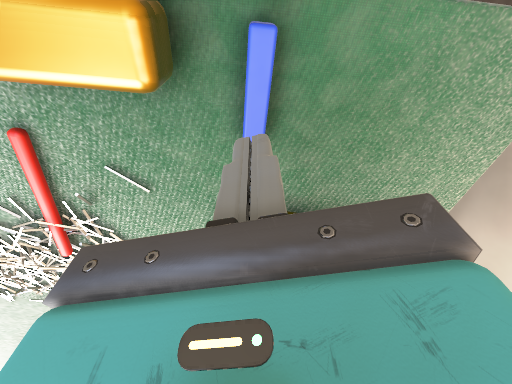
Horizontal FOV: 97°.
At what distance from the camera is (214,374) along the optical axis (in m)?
0.041

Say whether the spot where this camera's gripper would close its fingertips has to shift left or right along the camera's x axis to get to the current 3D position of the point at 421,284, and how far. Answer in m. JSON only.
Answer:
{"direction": "right", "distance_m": 0.034}

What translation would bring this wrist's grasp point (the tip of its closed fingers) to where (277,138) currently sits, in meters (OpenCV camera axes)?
(0.033, -0.052, 0.189)

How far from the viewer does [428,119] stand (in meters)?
0.323

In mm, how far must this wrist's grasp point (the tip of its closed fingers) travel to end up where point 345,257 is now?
109

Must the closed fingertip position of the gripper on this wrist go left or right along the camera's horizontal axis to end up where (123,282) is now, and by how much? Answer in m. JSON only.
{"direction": "left", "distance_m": 0.035}

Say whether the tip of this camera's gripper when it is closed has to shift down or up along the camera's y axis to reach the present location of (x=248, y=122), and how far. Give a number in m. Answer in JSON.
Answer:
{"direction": "up", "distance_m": 0.061}

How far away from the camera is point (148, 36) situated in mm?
198

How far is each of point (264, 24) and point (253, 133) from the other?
11.7 centimetres

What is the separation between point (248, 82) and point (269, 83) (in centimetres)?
2.4

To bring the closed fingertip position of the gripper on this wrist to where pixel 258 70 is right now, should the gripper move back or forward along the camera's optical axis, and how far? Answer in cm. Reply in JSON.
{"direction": "forward", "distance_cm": 10.3}

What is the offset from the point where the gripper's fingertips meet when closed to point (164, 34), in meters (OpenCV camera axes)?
(-0.091, -0.131, 0.079)

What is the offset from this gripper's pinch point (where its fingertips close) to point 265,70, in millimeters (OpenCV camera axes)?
(12, -108, 103)

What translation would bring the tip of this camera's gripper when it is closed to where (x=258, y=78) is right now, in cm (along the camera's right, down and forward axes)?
(0.4, -10.1, 10.8)

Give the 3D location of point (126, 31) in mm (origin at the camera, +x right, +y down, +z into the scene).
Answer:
(-108, -134, 189)

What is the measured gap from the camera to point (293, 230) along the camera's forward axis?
6.2 centimetres

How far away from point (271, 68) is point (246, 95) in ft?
0.134

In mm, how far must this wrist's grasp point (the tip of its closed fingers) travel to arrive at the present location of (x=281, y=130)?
195

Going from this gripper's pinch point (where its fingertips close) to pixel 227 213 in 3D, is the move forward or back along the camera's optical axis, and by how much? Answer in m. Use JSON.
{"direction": "back", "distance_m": 0.058}

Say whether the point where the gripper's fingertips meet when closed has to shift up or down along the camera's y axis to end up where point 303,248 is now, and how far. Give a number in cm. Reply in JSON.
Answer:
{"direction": "down", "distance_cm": 4.3}
